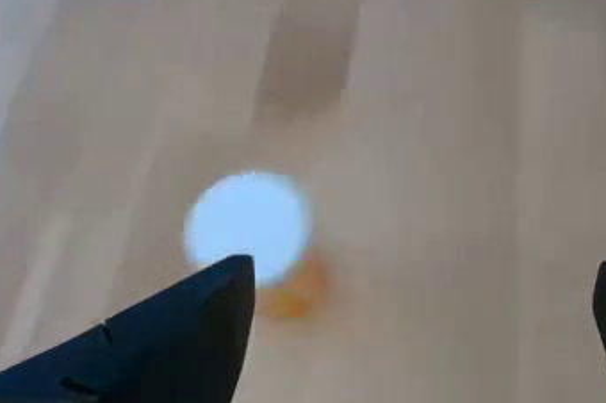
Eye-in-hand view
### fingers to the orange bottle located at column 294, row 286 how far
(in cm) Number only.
13.3

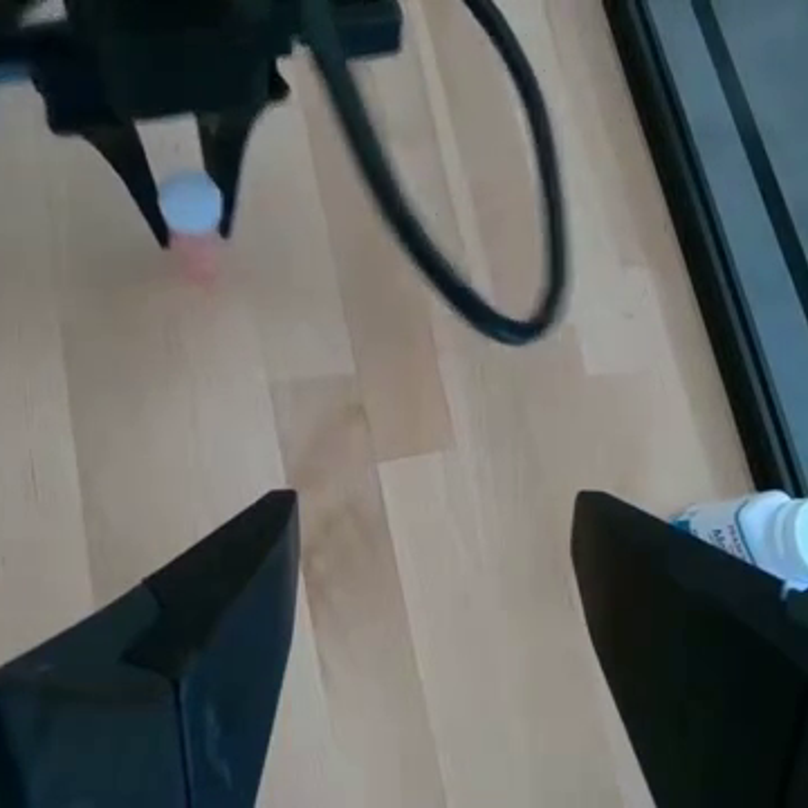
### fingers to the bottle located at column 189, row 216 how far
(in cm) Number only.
23.0

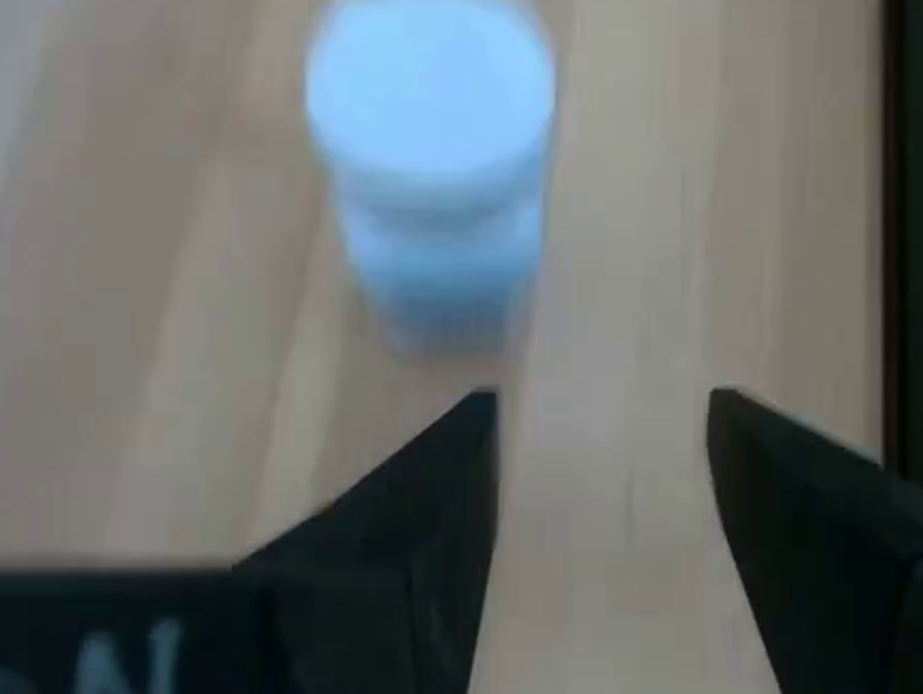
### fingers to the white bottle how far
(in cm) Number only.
5.2

